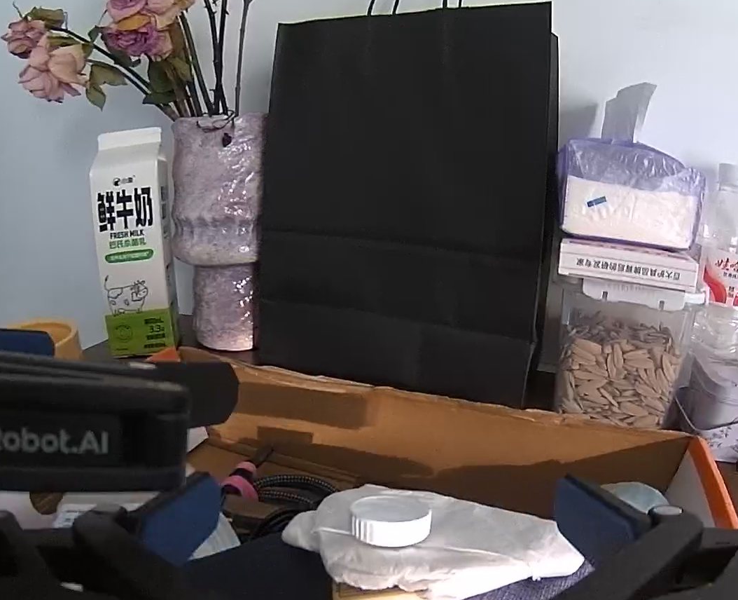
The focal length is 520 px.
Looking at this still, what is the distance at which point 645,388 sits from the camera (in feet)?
1.16

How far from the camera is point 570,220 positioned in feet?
1.10

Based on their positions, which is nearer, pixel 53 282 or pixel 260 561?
pixel 260 561

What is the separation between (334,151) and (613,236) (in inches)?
9.27

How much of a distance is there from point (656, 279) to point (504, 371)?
0.474 feet

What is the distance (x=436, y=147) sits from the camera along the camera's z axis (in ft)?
1.29

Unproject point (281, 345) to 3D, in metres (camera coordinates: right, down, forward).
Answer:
(-0.083, 0.043, 0.488)

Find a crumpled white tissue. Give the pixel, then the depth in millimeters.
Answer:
(458, 543), 164 millimeters

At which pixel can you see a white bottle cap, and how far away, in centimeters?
(392,520), 17.3 centimeters

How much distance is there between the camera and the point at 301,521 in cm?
19.5

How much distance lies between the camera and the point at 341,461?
12.08 inches

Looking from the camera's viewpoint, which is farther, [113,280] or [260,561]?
[113,280]

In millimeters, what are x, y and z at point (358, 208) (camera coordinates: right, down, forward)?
(-9, -76, 432)

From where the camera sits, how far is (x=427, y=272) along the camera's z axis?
1.362 feet

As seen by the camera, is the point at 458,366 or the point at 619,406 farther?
the point at 458,366

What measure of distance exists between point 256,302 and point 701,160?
0.46 metres

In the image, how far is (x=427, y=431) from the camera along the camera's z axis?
0.28m

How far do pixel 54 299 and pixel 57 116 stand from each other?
0.33 meters

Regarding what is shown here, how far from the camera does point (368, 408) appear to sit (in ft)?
0.96
